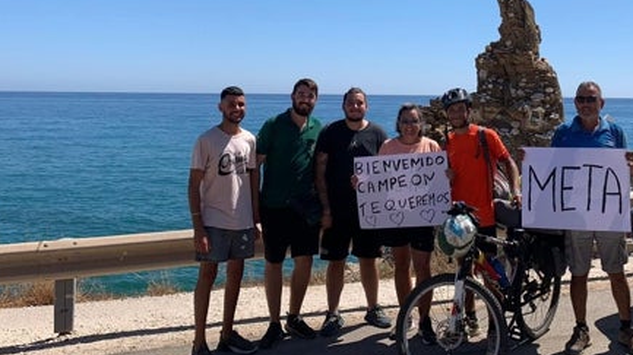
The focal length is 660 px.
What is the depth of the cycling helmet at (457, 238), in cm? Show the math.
Opposite edges: (457, 214), (457, 257)
Physical size ≈ 29.3 cm
Size in the image = 257 - 214 = 43 px
Depth = focal length · physical size / size in the image = 660 · 29.3 / 43 = 449.7 cm
